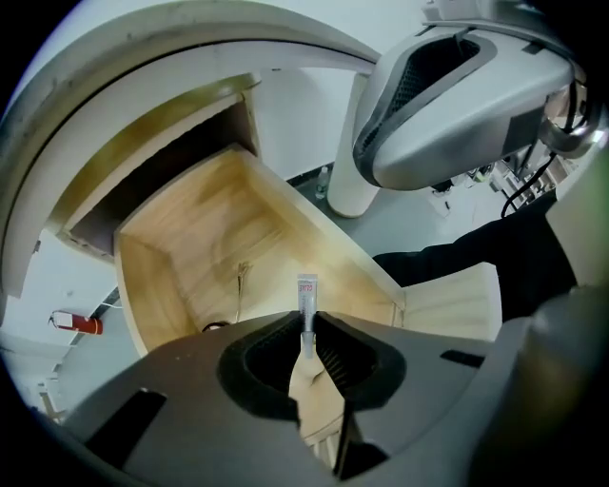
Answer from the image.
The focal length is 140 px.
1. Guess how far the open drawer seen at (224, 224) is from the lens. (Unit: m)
Approx. 0.232m.
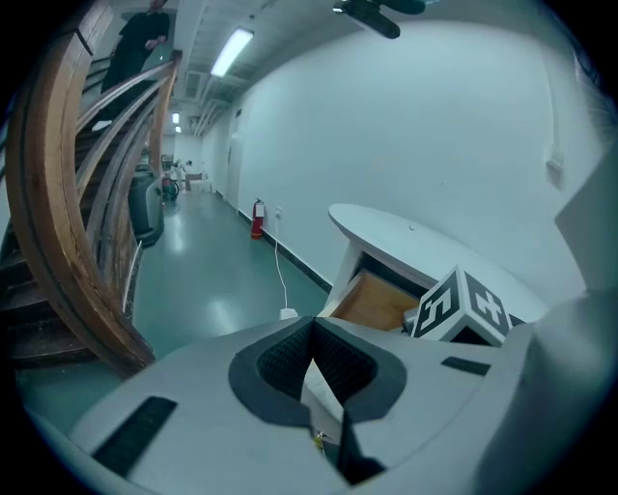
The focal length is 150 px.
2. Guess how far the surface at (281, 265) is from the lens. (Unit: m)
Approx. 1.354m.
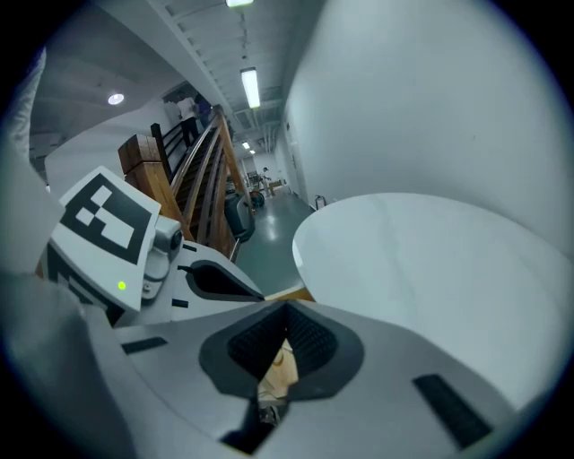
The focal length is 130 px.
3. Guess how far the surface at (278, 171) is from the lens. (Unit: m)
Approx. 4.259m.
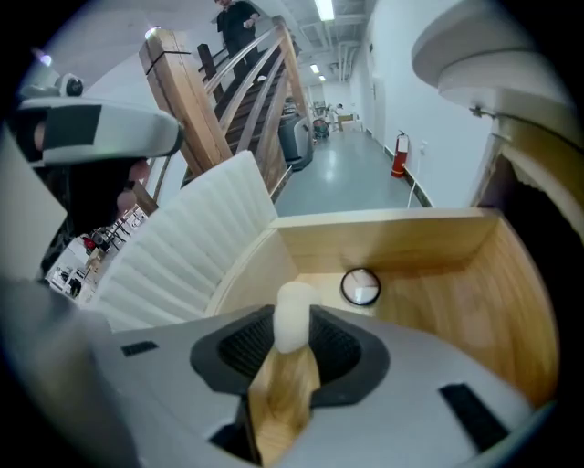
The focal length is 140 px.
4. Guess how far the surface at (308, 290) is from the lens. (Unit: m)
Approx. 0.118m.
